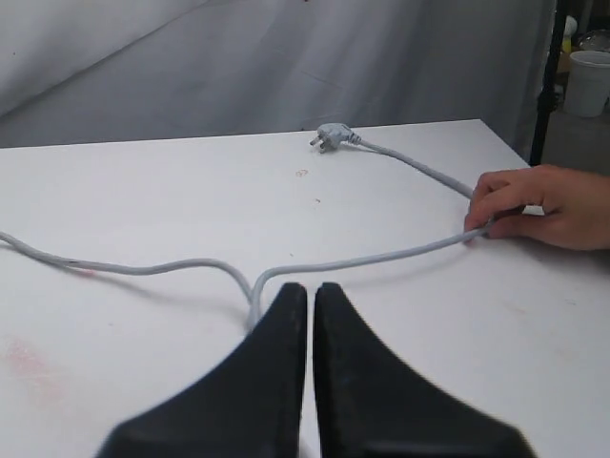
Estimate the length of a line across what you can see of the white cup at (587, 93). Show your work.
Real span ≈ 32.9 cm
Opposite edges: (584, 117), (593, 51)
Apparent span = √((593 - 584)² + (117 - 51)²) = 67 px
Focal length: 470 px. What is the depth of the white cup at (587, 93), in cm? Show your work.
Depth = focal length × real span / apparent span = 470 × 32.9 / 67 = 230.8 cm
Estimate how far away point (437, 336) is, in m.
0.350
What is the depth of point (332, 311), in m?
0.099
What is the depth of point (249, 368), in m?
0.076
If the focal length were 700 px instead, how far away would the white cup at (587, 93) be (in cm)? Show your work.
Depth = focal length × real span / apparent span = 700 × 32.9 / 67 = 343.7 cm
